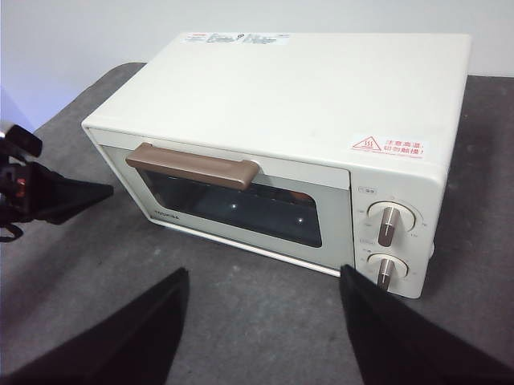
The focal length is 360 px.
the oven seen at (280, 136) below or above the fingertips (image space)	above
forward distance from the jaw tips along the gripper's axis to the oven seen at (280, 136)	19.9 cm
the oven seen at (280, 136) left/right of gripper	right
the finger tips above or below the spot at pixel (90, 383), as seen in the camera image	above
